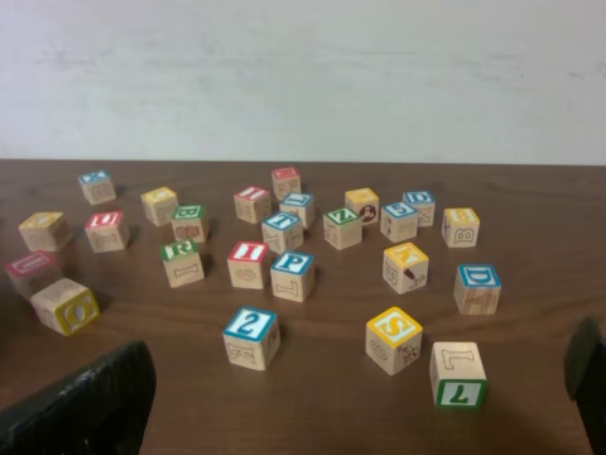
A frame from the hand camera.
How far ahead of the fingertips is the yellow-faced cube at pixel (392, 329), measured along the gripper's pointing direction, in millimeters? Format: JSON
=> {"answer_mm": 155}
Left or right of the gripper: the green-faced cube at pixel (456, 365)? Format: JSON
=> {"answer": "right"}
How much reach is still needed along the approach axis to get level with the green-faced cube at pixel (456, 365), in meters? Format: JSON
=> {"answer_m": 0.127}
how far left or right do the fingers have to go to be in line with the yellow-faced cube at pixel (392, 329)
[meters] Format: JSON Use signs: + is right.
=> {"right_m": 0.024}
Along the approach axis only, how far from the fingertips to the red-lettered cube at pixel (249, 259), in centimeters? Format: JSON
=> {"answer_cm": 23.6}
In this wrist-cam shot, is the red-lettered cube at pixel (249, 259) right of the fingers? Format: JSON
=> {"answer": false}
